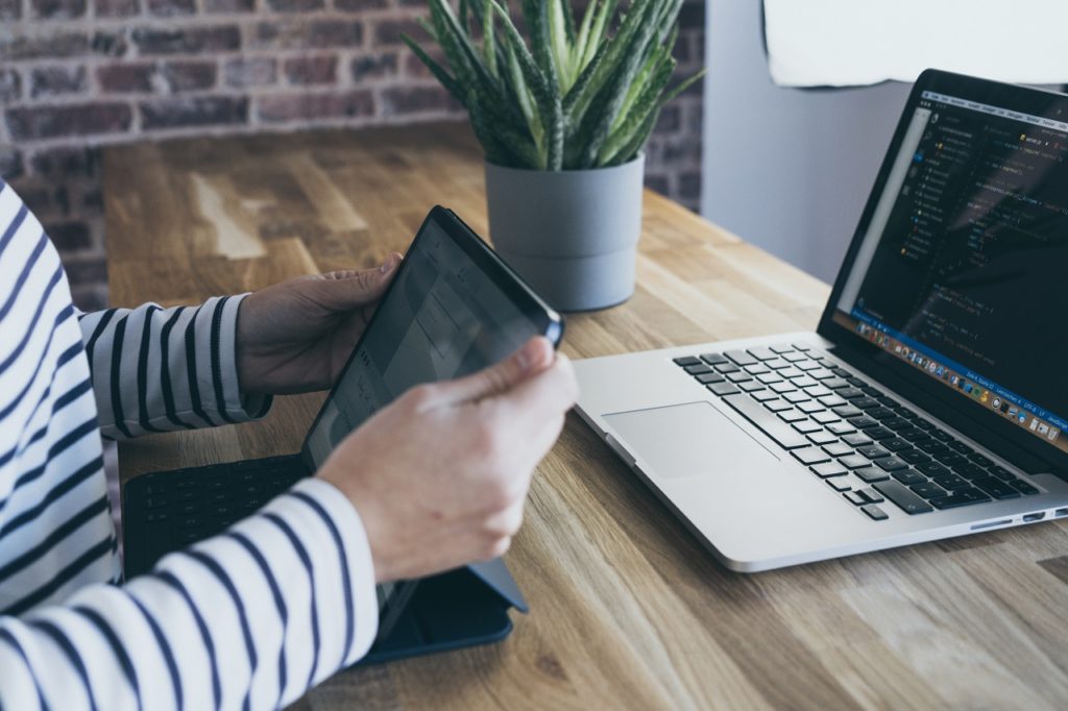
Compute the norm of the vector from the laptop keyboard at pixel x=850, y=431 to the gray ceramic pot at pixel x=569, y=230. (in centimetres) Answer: About 35.2 centimetres apart.
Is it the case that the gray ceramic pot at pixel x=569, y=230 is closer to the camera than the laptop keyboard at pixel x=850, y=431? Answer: No.
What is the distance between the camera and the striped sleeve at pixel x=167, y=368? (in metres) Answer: That's 1.108 metres.
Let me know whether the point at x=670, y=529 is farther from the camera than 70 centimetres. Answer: Yes.
